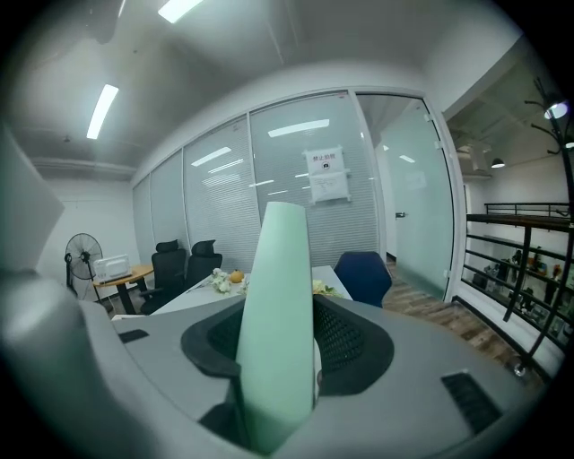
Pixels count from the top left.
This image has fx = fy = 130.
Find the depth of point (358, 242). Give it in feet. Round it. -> 4 ft.
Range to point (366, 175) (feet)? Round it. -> 3 ft.
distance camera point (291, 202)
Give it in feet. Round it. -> 4 ft.
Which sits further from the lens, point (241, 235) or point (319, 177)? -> Point (241, 235).
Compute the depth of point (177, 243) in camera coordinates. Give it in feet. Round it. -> 5 ft.
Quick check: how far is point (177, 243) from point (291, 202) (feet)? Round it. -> 6 ft.
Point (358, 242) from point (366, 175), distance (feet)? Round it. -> 2 ft.
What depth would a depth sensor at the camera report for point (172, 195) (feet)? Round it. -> 5 ft.
